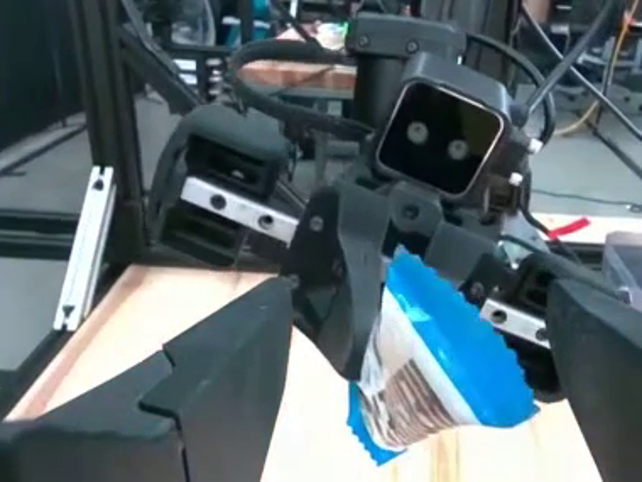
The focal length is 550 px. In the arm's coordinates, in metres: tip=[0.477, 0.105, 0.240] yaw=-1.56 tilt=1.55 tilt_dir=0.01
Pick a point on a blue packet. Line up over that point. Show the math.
Blue packet: pixel (428, 374)
Spot straight below the gripper: (430, 353)
Gap right in the picture ≈ -0.001 m
Gap up in the picture ≈ -0.006 m
Picture right, in the arm's axes = (cos(yaw), sin(yaw)) = (cos(-1.56), sin(-1.56)) = (0.011, -1.000)
Picture up, in the arm's axes = (-sin(yaw), cos(yaw)) = (1.000, 0.011)
Move = gap right × picture right + gap up × picture up = -0.001 × (0.011, -1.000) + (-0.006) × (1.000, 0.011) = (-0.006, 0.001) m
New position = tip + move = (0.477, 0.105) + (-0.006, 0.001) = (0.471, 0.106) m
Distance to move = √((-0.006)² + 0.001²) = 0.006 m
Lined up before moving (within 0.02 m)? 0.006 < 0.02, so yes
